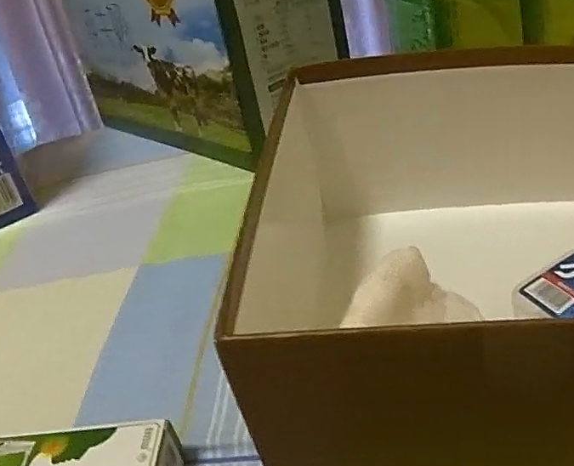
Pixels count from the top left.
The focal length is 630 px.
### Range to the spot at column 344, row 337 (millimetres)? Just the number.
180

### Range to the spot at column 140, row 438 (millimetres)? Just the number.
280

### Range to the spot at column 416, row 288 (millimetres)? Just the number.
266

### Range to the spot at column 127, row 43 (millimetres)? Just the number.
561

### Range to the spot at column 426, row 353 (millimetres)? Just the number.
180

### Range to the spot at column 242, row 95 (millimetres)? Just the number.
487

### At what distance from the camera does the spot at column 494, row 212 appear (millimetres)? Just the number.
414

